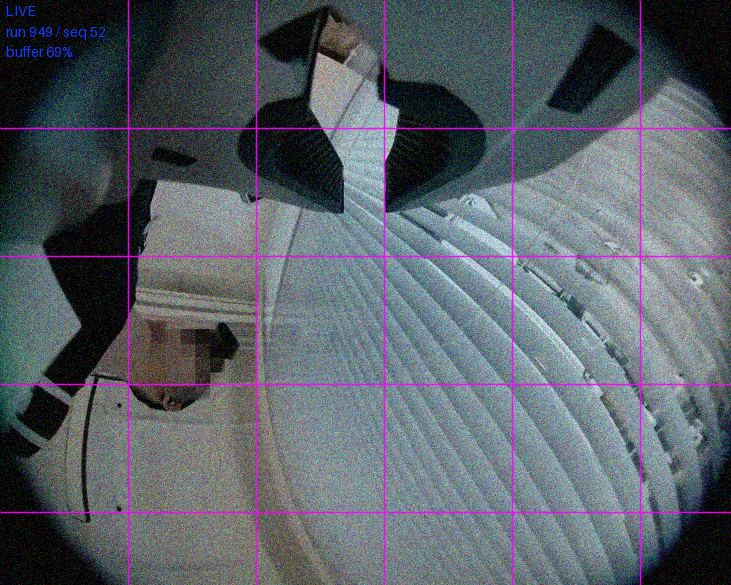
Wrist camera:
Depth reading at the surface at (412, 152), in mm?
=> 70 millimetres
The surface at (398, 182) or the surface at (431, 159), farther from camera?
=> the surface at (398, 182)
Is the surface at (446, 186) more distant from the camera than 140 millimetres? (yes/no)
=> no
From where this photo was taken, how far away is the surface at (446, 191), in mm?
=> 64 millimetres
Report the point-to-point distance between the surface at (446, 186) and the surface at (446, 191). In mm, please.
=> 4 millimetres
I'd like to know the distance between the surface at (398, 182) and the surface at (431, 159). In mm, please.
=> 27 millimetres
